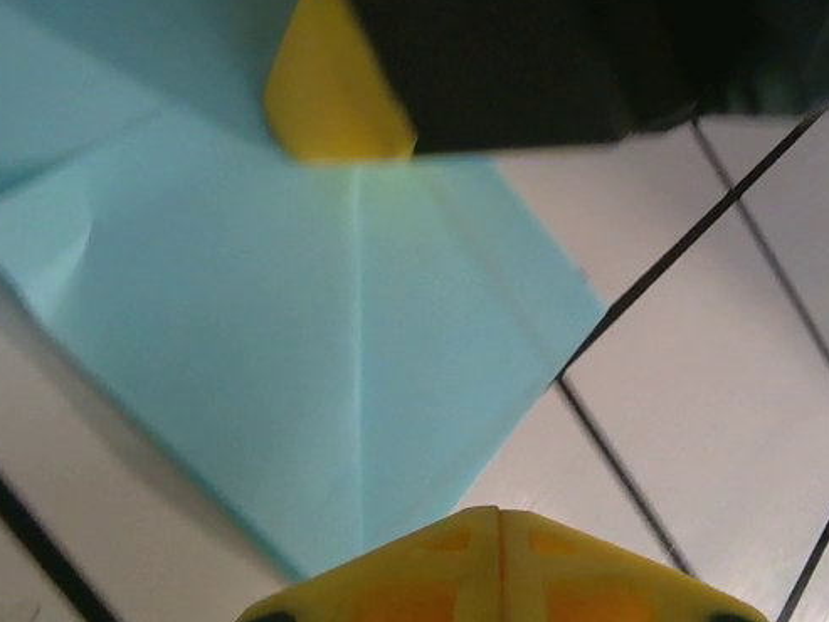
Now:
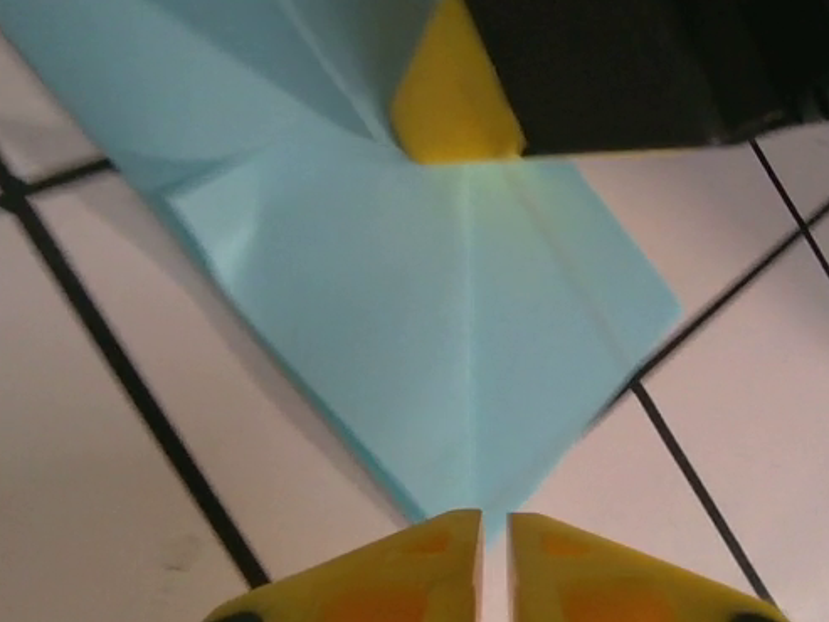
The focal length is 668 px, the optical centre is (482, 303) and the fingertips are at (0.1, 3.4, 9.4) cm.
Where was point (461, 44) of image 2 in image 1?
[337, 24]
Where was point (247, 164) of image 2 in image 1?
[73, 170]
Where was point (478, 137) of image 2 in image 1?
[364, 131]
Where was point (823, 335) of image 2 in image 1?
[751, 303]
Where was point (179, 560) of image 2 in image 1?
out of view
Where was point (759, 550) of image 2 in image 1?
[689, 534]
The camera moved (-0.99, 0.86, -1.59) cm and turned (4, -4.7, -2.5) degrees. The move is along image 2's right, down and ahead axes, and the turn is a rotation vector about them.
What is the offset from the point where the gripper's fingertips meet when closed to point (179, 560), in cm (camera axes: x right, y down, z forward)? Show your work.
Same point in image 1: out of view, so can't triangulate
Depth by eye ≈ 11.6 cm
Right of the camera = (x - centre x) · depth / focal length = (179 - 482) · 11.6 / 668 = -5.3 cm
Down from the camera = (y - centre y) · depth / focal length = (560 - 303) · 11.6 / 668 = 4.5 cm
From the fingertips = (right, down, depth) - fingertips = (-5.3, 4.5, 11.6) - (0.1, 3.4, 9.4) = (-5.4, 1.1, 2.2) cm
Between the fingers? no
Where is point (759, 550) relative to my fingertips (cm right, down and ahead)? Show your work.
Same point in image 1: (689, 534)
Lens distortion: small
Without the rotation = (689, 534) rotated by (-4, 4.7, 2.5) degrees = (746, 606)
Parallax in y = 606 - 550 = 56 px
Pixels from centre = 606 - 303 = 303 px
Depth = (focal length · move down - pixels from centre · move ahead) / parallax = (668 · 0.86 - 303 · (-1.59)) / 56 = (574.48 - (-481.77)) / 56 = 1056.25 / 56 = 18.9 cm
Right of the camera = (x - centre x) · depth / focal length = (759 - 482) · 18.9 / 668 = 7.8 cm
Down from the camera = (y - centre y) · depth / focal length = (550 - 303) · 18.9 / 668 = 7.0 cm
From the fingertips = (right, down, depth) - fingertips = (7.8, 7.0, 18.9) - (0.1, 3.4, 9.4) = (7.7, 3.6, 9.5) cm
Between the fingers? no
